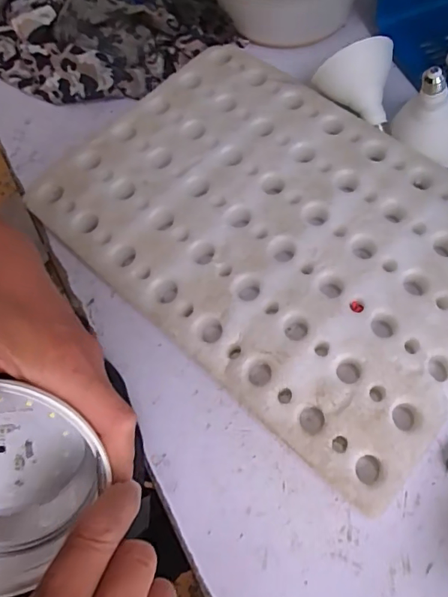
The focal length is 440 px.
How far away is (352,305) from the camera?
468 millimetres

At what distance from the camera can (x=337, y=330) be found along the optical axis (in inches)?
17.64

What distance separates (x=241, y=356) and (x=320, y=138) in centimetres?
30.1

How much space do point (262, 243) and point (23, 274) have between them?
0.950 feet

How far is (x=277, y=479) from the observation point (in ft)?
1.471

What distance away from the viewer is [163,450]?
48.4 cm

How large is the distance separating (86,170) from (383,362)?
1.424 ft

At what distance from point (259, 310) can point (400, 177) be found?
243 millimetres

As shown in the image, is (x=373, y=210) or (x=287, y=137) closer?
(x=373, y=210)

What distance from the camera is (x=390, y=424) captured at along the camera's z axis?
0.410 m

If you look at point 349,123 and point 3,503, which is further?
point 349,123

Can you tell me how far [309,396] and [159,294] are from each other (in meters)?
0.202

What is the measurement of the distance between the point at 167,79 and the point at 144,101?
0.158 ft

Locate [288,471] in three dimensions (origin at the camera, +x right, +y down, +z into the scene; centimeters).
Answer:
(6.8, 17.0, 44.8)

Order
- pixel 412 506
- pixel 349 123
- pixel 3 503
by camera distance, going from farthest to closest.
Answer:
1. pixel 349 123
2. pixel 412 506
3. pixel 3 503

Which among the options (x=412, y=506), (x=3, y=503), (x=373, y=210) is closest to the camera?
(x=3, y=503)

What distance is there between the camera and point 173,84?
624 mm

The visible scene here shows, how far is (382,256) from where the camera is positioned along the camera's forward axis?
47.5 cm

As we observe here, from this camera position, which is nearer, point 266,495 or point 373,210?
point 266,495

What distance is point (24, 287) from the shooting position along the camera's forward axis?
25.6 cm

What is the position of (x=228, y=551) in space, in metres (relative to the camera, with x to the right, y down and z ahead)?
(0.009, 0.234, 0.440)

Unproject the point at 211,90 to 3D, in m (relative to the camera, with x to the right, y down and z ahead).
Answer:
(-0.015, -0.294, 0.599)

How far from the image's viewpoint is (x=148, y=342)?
0.532m
